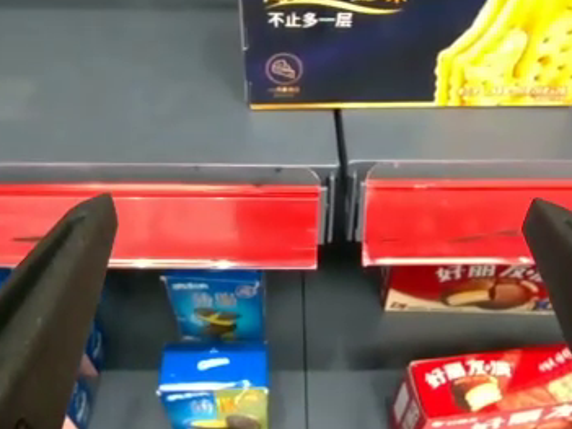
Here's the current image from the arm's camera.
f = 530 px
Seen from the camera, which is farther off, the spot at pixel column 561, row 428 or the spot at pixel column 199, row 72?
the spot at pixel column 561, row 428
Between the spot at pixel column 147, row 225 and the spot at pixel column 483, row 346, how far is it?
~48.5 cm
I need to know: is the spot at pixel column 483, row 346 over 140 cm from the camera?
no
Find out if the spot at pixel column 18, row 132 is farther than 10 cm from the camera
yes
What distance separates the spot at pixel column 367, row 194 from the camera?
~23.4 cm
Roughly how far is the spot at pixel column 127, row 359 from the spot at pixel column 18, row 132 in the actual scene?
~39.6 cm
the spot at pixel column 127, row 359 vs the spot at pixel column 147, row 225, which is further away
the spot at pixel column 127, row 359
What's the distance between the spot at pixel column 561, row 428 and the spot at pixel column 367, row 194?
~41.2 cm
